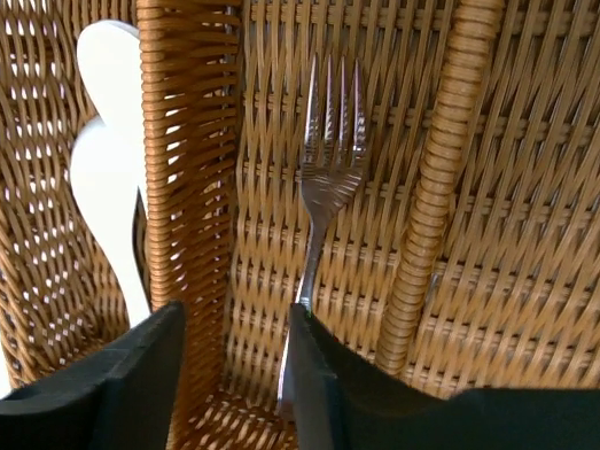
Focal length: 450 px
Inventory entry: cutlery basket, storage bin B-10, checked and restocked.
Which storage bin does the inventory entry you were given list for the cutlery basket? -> The entry lists storage bin B-10.
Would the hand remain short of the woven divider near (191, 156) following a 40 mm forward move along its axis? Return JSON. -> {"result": true}
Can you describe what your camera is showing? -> A metal fork lies in one section of a brown woven basket, with two white utensils that look like spoons in the section to the left and dark gripper fingers at the bottom of the view.
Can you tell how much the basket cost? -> No, I can't tell its price.
